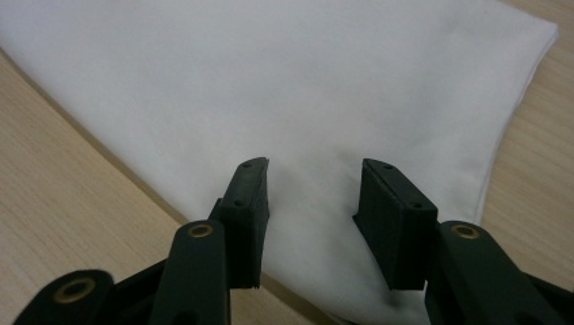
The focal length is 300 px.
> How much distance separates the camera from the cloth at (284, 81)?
14.2 cm
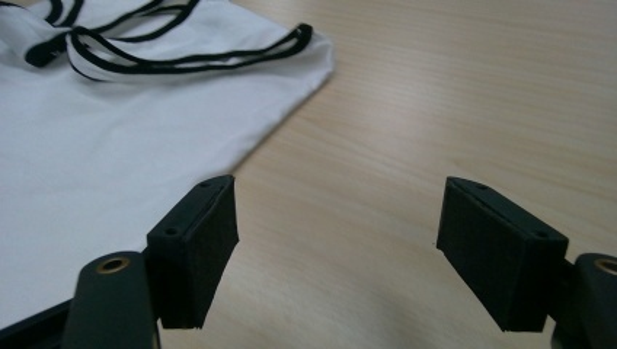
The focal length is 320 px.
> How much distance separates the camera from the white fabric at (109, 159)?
17.9 cm
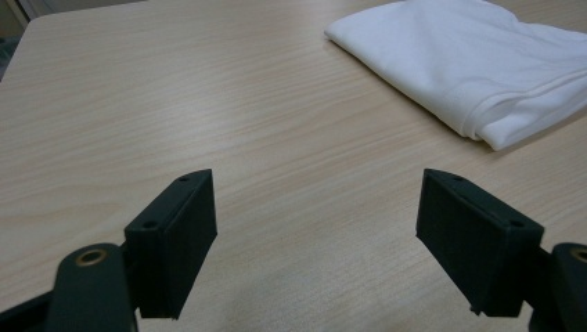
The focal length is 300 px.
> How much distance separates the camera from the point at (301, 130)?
19.3 cm
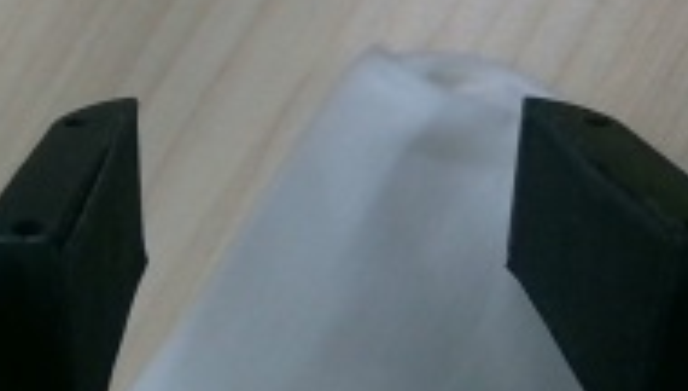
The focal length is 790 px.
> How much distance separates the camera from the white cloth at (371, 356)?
14.9 cm
